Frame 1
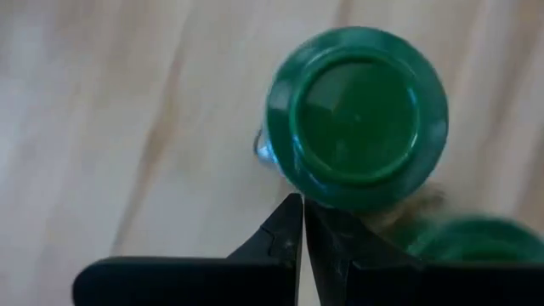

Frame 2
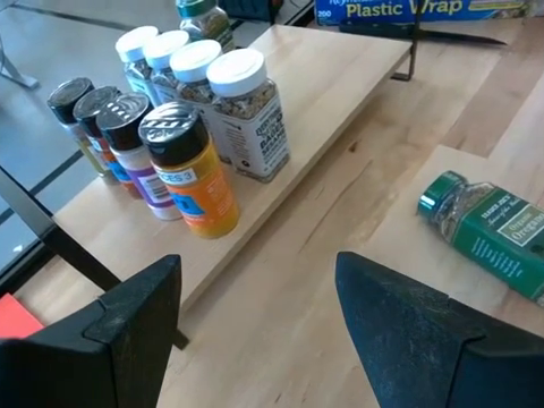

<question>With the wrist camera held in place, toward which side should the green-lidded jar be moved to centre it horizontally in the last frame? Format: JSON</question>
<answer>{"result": "left"}</answer>
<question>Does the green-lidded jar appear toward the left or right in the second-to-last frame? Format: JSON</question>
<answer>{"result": "right"}</answer>
